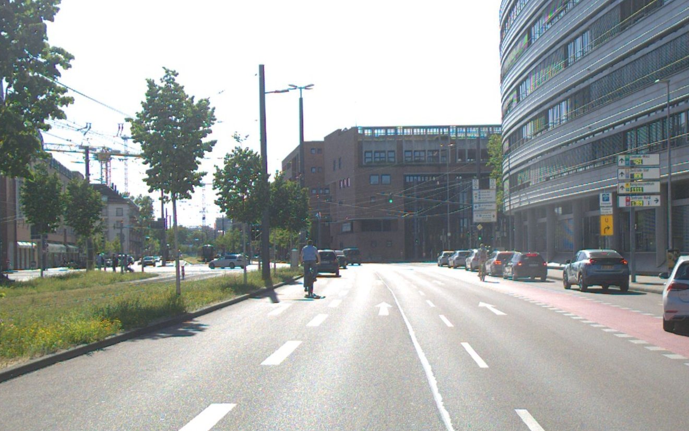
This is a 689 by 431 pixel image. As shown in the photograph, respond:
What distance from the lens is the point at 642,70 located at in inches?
1644

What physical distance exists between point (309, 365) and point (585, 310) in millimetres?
11072

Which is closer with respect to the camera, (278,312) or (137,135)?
(278,312)

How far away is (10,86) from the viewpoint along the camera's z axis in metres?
12.5

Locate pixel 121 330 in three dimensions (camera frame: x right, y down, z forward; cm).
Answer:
(-379, 188, 1467)

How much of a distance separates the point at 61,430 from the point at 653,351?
8751 mm

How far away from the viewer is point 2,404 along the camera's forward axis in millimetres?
8734

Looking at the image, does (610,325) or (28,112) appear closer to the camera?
(28,112)

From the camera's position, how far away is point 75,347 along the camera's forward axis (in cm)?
1269

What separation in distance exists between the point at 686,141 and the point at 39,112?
3164 cm

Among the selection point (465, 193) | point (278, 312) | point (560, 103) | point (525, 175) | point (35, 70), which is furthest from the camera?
point (465, 193)

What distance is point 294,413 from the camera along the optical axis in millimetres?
8076

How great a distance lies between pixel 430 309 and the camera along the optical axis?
21.5 meters

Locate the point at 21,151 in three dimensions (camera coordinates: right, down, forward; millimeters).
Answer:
(-4675, -871, 12698)

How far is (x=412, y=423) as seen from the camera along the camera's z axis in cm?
758

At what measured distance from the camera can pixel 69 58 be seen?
519 inches

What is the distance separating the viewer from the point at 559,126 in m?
54.3

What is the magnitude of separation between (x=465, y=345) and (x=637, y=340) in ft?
9.98

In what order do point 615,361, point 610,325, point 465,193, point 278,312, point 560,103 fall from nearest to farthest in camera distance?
point 615,361 → point 610,325 → point 278,312 → point 560,103 → point 465,193

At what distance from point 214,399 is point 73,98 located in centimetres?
622

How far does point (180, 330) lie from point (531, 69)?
163ft

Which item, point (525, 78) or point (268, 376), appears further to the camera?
point (525, 78)

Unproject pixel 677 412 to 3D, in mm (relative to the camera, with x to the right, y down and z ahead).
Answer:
(3222, 1817, 7884)
